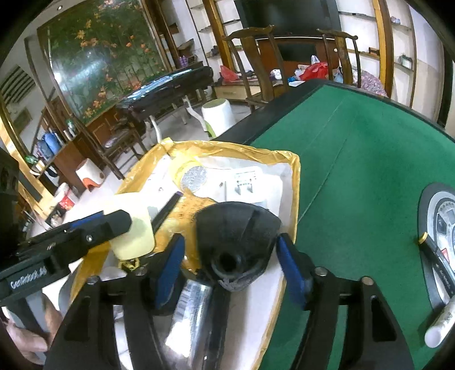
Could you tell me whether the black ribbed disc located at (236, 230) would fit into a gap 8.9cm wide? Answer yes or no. Yes.
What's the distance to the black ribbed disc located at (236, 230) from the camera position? The black ribbed disc located at (236, 230) sits about 0.109m away.
